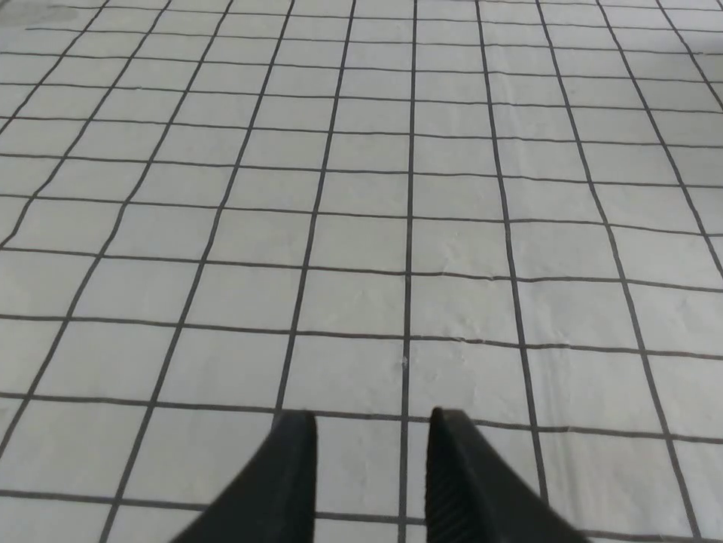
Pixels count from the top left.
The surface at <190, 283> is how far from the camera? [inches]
11.4
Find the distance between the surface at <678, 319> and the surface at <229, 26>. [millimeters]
352
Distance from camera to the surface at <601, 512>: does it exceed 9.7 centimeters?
yep
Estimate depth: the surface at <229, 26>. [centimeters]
47.9
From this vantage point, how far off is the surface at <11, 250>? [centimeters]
30.3
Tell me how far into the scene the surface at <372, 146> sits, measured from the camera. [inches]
14.7
